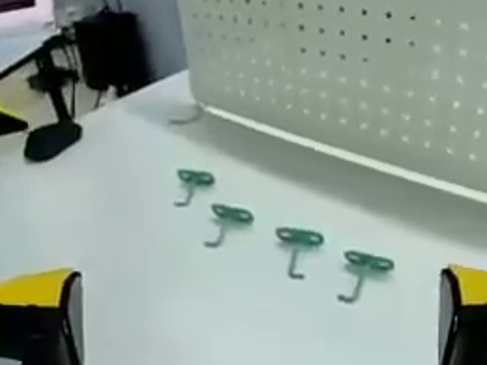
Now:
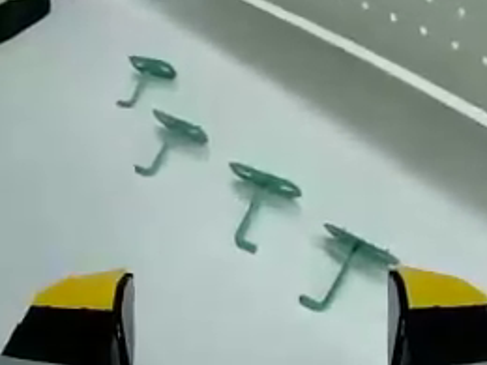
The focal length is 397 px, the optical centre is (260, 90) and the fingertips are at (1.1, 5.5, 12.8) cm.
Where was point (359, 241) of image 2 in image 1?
[369, 258]
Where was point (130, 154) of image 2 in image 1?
[196, 235]
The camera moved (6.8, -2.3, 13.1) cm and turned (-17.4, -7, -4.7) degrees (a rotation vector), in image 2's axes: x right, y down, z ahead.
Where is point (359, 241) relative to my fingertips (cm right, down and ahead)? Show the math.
Match in image 1: (369, 258)
Lens distortion: too large to triangulate
Estimated depth ≈ 18.2 cm
Right of the camera ≈ 4.9 cm
Down from the camera ≈ 7.5 cm
From the fingertips = (right, down, depth) - fingertips = (4.9, 7.5, 18.2) - (1.1, 5.5, 12.8) = (3.8, 2.0, 5.4) cm
Is that point where the fingertips would close? no
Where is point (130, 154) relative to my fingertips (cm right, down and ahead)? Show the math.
Match in image 1: (196, 235)
Lens distortion: small
Without the rotation = (196, 235) rotated by (17.4, 7, 4.7) degrees = (242, 104)
Shift in x = 242 - 130 = 112 px
Pixels from centre = 242 - 260 = -18 px
Depth = (focal length * move right - pixels from centre * move ahead) / shift = (397 * 6.8 - (-18) * 13.1) / 112 = (2699.6 - (-235.8)) / 112 = 2935.4 / 112 = 26.2 cm
Right of the camera ≈ -9.1 cm
Down from the camera ≈ 4.5 cm
From the fingertips = (right, down, depth) - fingertips = (-9.1, 4.5, 26.2) - (1.1, 5.5, 12.8) = (-10.2, -1.0, 13.4) cm
Is that point where the fingertips would close? no
